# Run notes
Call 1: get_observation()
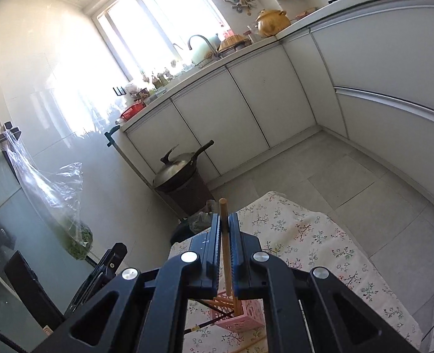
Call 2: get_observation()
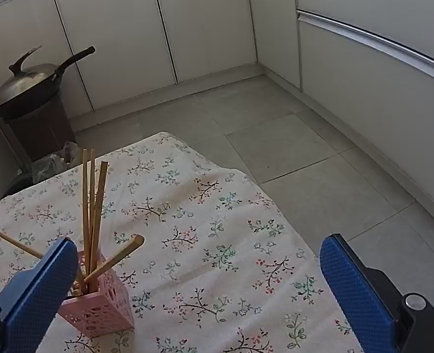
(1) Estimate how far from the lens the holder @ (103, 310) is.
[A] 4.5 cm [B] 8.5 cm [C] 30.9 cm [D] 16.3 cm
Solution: [C] 30.9 cm
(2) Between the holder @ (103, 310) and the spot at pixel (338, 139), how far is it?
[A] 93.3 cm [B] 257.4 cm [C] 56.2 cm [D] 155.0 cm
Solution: [A] 93.3 cm
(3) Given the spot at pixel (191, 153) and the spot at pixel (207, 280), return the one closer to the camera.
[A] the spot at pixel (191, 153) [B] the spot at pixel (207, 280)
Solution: [B] the spot at pixel (207, 280)
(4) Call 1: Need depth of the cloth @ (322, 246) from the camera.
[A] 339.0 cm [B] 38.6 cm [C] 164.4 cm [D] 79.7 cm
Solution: [B] 38.6 cm
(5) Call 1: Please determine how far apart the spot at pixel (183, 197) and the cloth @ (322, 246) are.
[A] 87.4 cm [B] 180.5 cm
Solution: [A] 87.4 cm
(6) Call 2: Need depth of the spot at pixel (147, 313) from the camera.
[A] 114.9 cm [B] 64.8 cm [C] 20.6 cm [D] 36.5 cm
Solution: [D] 36.5 cm
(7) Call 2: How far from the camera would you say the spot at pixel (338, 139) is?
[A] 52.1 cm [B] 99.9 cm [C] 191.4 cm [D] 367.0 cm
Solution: [B] 99.9 cm
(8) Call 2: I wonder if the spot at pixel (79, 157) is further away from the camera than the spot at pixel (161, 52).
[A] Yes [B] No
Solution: [B] No
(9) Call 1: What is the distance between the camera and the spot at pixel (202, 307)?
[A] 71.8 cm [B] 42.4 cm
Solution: [B] 42.4 cm
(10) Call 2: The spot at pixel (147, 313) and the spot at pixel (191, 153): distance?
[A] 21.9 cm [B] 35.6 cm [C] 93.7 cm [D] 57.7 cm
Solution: [B] 35.6 cm
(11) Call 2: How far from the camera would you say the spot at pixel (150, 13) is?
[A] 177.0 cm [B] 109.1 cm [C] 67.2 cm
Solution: [B] 109.1 cm
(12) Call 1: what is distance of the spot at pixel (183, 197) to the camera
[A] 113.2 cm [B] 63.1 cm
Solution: [A] 113.2 cm
